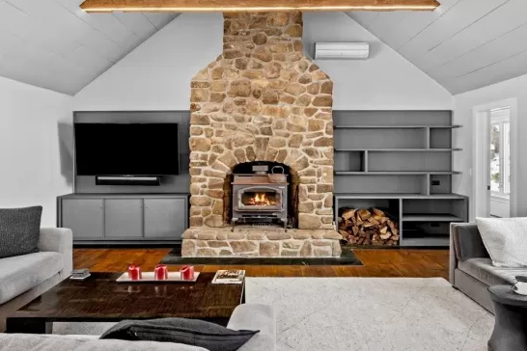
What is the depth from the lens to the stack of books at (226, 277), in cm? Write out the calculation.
Edges: (213, 277), (245, 277)
True size across the view: about 22.8 cm
Size in pixels = 245 - 213 = 32 px
Focal length: about 420 px
Distance = focal length * true size / size in pixels = 420 * 22.8 / 32 = 299.2 cm
